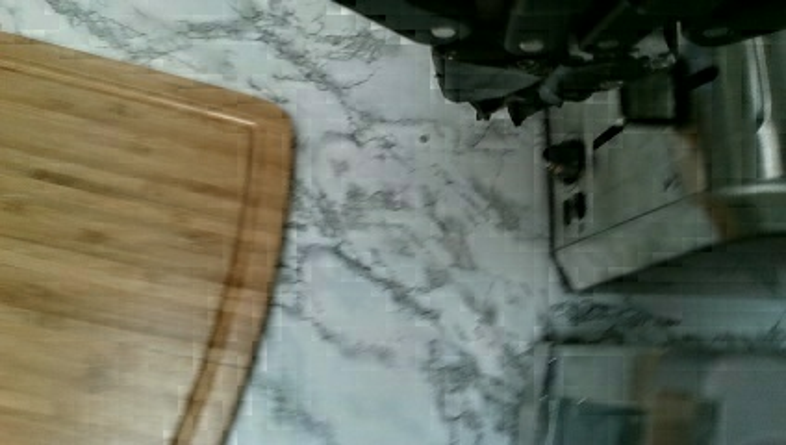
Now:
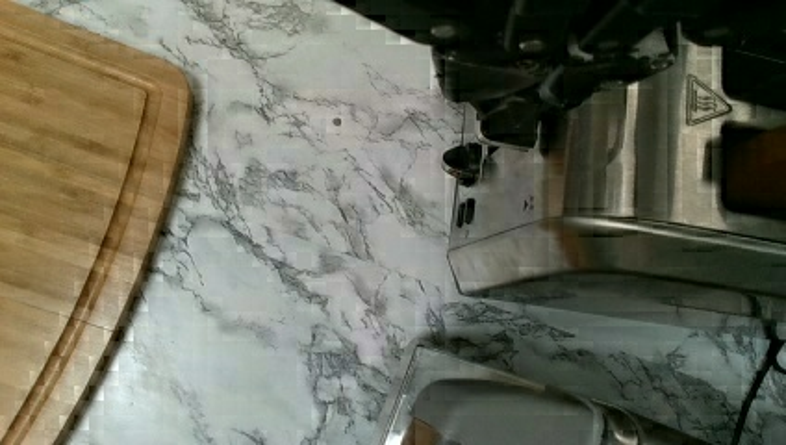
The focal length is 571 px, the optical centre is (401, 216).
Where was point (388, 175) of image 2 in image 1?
[479, 184]
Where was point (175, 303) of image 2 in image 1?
[295, 333]
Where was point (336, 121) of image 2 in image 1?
[423, 138]
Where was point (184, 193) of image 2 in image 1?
[292, 225]
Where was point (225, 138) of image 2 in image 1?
[322, 167]
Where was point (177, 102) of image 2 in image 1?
[280, 138]
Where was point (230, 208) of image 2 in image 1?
[337, 234]
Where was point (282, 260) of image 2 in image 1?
[392, 279]
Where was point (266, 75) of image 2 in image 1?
[352, 102]
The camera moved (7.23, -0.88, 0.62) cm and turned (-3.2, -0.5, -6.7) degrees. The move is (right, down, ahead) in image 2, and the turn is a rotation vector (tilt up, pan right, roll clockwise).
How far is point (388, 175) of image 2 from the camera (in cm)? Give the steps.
Same point in image 1: (479, 184)
Lens distortion: small
Corrected for the turn = (479, 184) rotated by (3.2, 0.5, 6.7) degrees = (490, 162)
Disparity in x = 490 - 388 = 102 px
Pixels from centre = 490 - 401 = 89 px
Depth = (focal length * move right - pixels from centre * move ahead) / disparity = (571 * 7.23 - 89 * 0.62) / 102 = (4128.33 - 55.18) / 102 = 4073.15 / 102 = 39.9 cm
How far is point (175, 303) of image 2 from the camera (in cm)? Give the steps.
Same point in image 1: (295, 333)
Lens distortion: small
Corrected for the turn = (295, 333) rotated by (3.2, 0.5, 6.7) degrees = (290, 287)
Disparity in x = 290 - 175 = 115 px
Pixels from centre = 290 - 401 = -111 px
Depth = (focal length * move right - pixels from centre * move ahead) / disparity = (571 * 7.23 - (-111) * 0.62) / 115 = (4128.33 - (-68.82)) / 115 = 4197.15 / 115 = 36.5 cm
